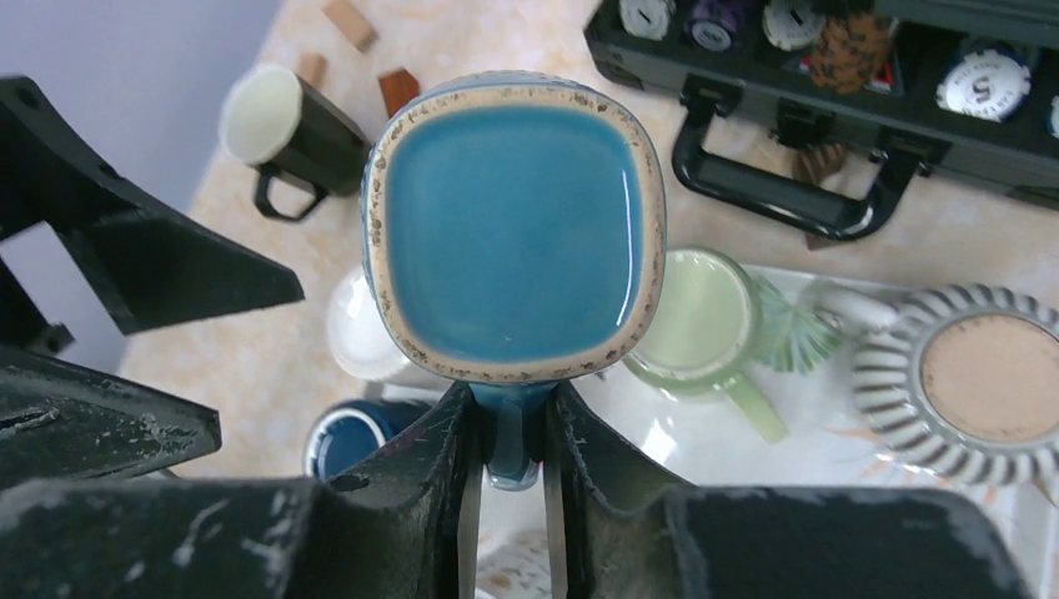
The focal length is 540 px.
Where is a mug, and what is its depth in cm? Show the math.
Position in the image: (289, 134)
Edges: (244, 163), (340, 111)
Apparent span = √((340 − 244)² + (163 − 111)²) = 109 px
Actual span ≈ 8.9 cm
Distance from the camera = focal length × actual span / apparent span = 540 × 8.9 / 109 = 44.1 cm
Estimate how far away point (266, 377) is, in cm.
51.4
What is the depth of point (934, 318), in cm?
26.3
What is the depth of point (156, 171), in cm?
61.7
